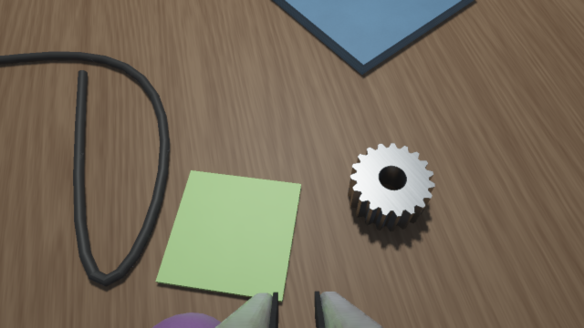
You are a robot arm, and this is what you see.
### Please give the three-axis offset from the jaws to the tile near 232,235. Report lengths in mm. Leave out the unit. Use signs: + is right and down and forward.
(-31, -14, +48)

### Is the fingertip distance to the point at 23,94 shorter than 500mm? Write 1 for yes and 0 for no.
1

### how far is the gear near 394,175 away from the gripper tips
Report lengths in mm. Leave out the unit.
86

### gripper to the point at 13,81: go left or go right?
left

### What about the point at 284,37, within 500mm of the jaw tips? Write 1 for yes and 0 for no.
1

